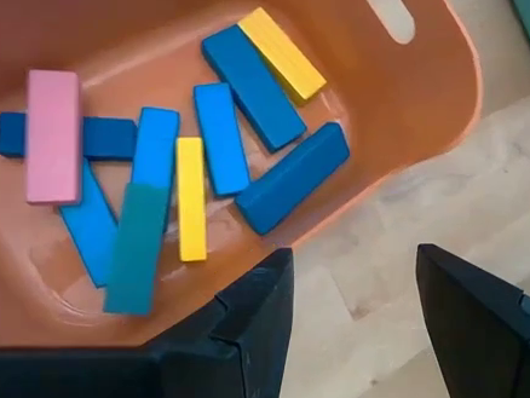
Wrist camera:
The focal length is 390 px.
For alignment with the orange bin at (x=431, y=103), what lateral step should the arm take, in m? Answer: right: 0.056 m
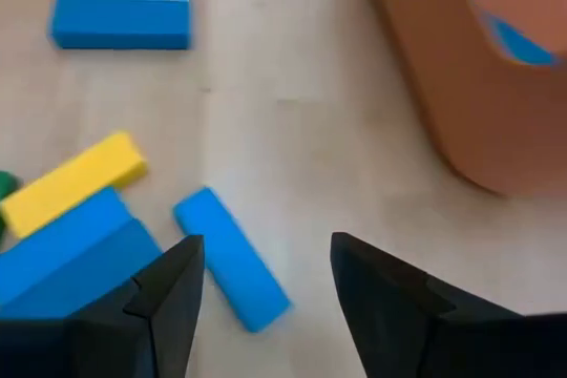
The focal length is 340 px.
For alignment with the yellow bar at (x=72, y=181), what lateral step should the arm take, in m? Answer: left: 0.096 m
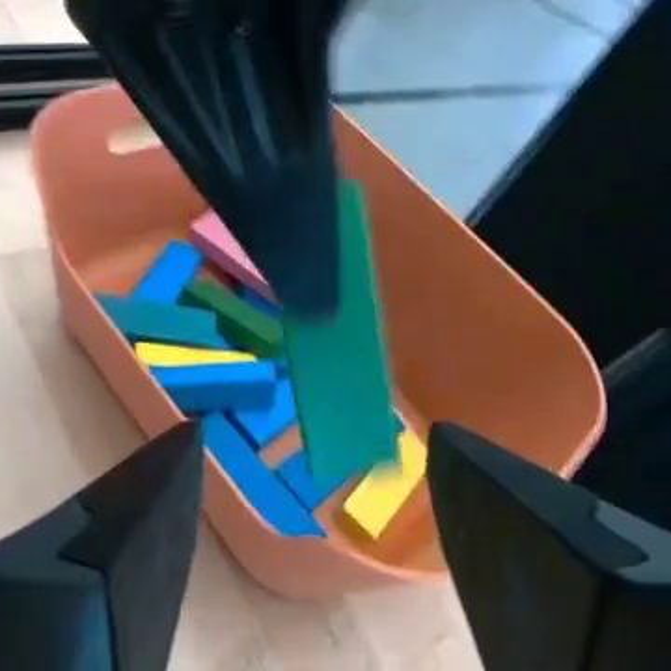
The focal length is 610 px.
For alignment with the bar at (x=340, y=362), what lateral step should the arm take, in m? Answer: right: 0.009 m
